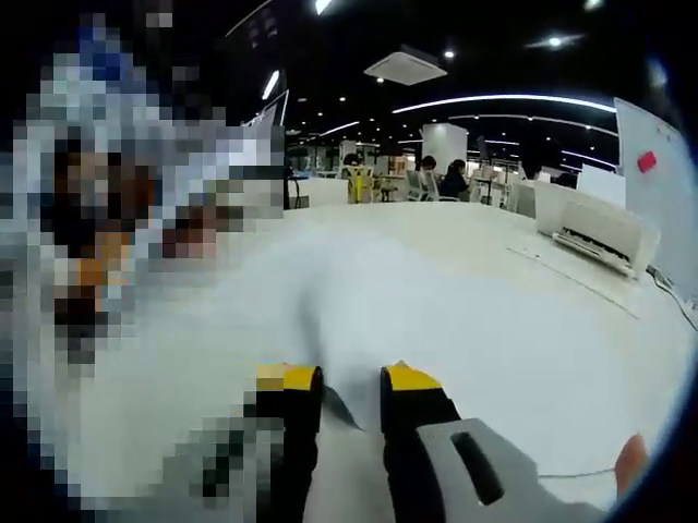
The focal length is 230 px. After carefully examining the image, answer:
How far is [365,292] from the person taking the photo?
20.4cm

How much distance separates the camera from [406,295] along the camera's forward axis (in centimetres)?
19.8

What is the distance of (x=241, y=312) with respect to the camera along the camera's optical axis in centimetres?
16.8

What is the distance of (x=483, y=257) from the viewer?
290mm

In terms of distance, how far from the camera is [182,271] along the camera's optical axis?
0.231m

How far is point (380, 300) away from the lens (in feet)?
0.628

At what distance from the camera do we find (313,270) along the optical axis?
0.243 meters

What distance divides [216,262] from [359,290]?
18.9 centimetres

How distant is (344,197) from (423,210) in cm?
154.3

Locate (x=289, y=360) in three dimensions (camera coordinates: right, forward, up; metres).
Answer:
(-0.036, 0.126, -0.058)

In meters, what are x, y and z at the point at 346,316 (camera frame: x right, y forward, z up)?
(-0.003, 0.170, -0.039)

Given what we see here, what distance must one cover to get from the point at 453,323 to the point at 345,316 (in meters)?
0.084

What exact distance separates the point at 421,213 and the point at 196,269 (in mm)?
531

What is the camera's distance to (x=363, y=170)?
258.6cm

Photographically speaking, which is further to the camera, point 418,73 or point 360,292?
point 418,73

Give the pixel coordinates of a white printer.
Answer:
(594, 231)

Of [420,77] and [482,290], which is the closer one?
[482,290]
